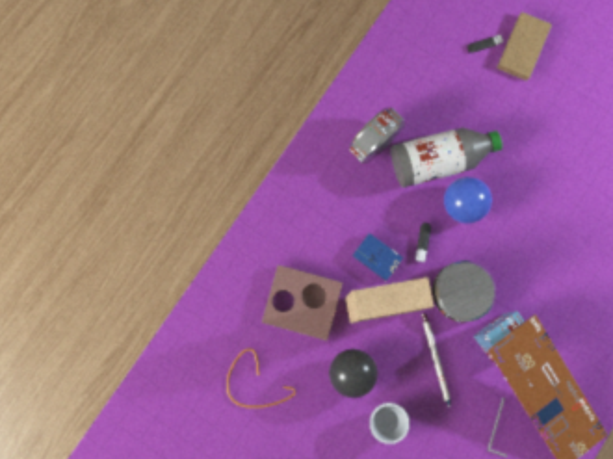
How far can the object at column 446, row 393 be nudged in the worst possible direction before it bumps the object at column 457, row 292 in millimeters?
17
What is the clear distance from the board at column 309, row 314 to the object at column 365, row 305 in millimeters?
10
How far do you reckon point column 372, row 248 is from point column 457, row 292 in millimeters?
134
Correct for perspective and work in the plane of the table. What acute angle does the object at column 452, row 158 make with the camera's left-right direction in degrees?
15
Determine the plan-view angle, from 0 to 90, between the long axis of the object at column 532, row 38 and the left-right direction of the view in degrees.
66
